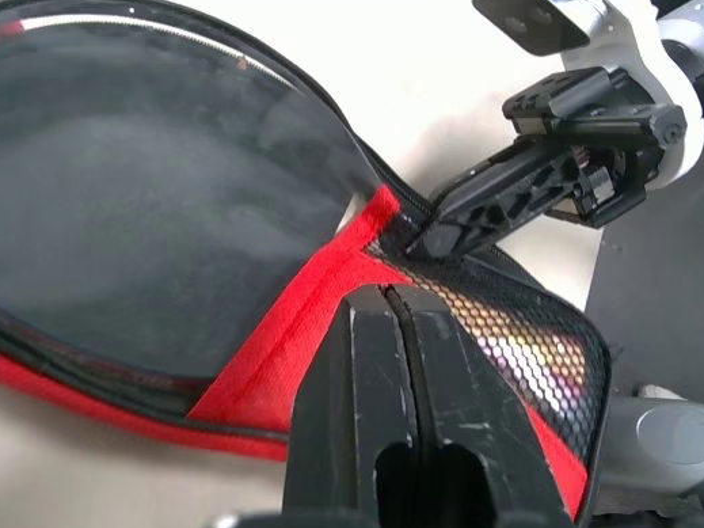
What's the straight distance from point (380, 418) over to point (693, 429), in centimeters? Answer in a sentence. The 3D distance between point (380, 418) and point (693, 429) comes to 48.1 cm.
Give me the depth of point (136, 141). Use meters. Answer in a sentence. From where the picture was taken, point (136, 141) is about 0.176 m away.
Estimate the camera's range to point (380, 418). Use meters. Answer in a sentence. From the lens, point (380, 418) is about 0.061 m away.
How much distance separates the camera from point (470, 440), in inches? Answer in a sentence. Looking through the camera, point (470, 440) is about 2.4 in away.
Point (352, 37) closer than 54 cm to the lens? yes
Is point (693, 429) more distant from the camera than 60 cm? no
